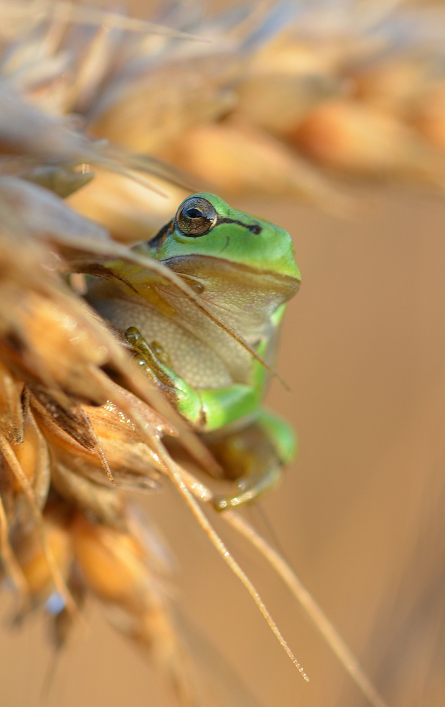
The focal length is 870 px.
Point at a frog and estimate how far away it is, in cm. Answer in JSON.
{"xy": [199, 339], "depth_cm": 8.3}
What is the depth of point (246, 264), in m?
0.07
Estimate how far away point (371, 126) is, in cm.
10.3
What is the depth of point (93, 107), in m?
0.09
